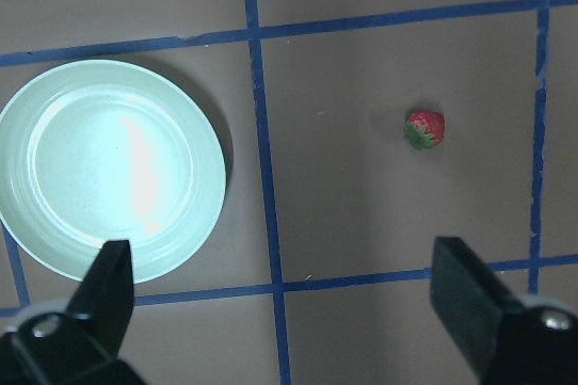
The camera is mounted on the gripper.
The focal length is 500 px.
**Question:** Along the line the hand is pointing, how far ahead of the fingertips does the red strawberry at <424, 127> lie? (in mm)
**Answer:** About 252 mm.

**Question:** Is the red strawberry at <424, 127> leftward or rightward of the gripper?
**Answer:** Right.

